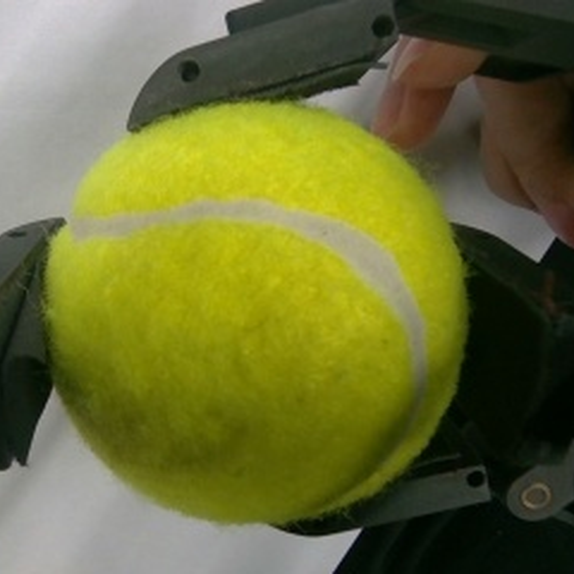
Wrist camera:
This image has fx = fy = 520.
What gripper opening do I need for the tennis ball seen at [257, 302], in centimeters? approximately 5.3 cm
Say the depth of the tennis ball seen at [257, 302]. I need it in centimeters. approximately 5.3 cm
